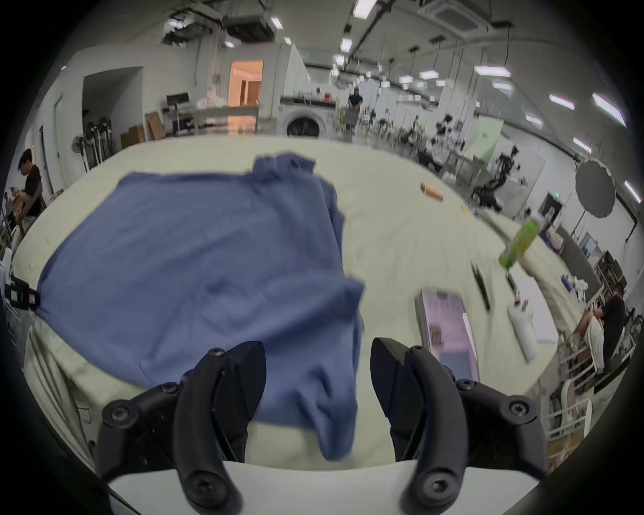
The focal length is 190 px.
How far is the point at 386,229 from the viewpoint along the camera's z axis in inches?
13.47

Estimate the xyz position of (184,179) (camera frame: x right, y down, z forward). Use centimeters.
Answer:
(-34.5, -19.6, 36.9)

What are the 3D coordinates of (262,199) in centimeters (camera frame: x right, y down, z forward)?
(-11.7, -11.3, 34.9)

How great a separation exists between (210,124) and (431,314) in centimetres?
702.0

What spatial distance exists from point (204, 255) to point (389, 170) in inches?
27.45

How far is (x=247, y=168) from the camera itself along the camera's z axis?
45.3 cm

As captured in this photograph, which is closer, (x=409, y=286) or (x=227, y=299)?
(x=227, y=299)

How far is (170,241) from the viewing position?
240 millimetres

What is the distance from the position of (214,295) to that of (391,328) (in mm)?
209

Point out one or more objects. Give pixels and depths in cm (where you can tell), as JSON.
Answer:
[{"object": "dark pen", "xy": [481, 286], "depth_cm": 26.9}, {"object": "green bottle", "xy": [518, 243]}, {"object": "phone", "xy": [449, 333], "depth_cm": 19.1}]

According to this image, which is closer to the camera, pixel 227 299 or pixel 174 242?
pixel 227 299

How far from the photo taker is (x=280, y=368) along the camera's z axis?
155 millimetres

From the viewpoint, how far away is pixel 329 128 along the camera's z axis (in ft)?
5.50

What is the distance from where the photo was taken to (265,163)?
388mm

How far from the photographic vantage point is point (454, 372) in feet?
0.52

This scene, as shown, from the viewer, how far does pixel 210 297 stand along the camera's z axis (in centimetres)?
19.2

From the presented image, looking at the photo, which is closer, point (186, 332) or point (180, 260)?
point (186, 332)

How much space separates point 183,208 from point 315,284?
0.997ft
